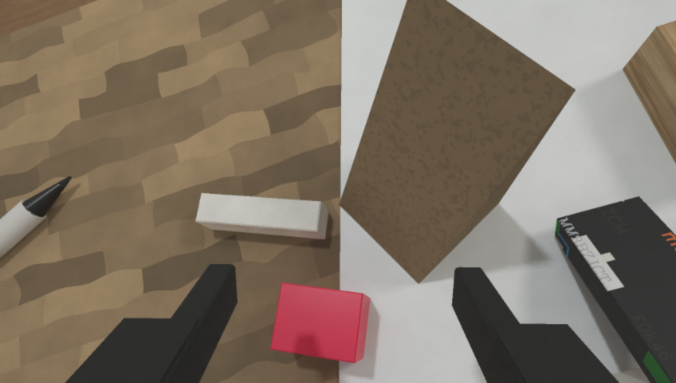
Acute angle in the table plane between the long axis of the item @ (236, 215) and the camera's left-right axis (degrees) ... 7
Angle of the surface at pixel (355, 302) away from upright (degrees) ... 90
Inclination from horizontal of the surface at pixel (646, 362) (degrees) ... 90
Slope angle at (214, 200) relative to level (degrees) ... 0
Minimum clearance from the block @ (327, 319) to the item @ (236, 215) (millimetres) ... 32
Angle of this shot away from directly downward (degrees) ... 20
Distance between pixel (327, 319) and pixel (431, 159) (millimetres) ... 94
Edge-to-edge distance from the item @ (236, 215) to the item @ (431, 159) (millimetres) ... 8
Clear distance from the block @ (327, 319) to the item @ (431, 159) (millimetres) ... 26
